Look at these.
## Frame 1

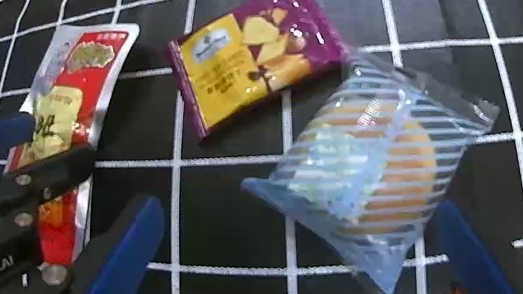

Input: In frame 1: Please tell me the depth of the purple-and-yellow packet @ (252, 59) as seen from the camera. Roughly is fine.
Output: 6 inches
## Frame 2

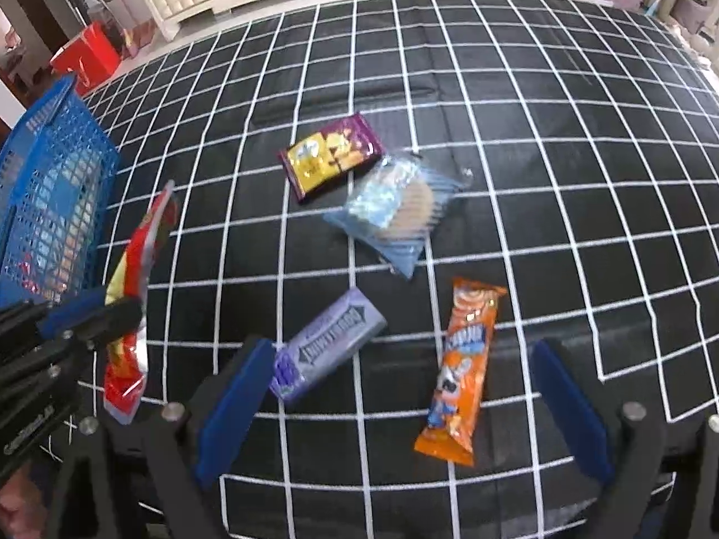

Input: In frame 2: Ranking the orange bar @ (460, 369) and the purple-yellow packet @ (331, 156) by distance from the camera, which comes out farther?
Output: the purple-yellow packet
